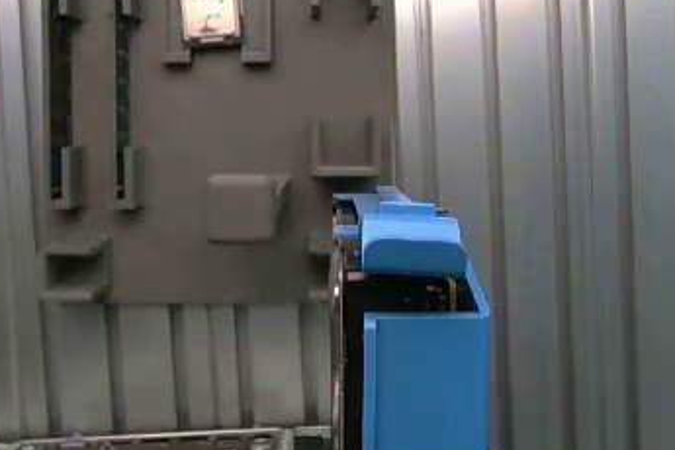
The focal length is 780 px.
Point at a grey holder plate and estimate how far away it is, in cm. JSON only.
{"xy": [214, 134], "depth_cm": 46.2}
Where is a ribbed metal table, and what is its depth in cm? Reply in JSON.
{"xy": [662, 184], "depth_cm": 47.5}
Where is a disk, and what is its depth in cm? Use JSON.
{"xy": [421, 368], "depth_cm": 11.4}
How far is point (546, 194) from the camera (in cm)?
47.4
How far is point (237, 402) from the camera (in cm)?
47.6
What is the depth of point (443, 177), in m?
0.472
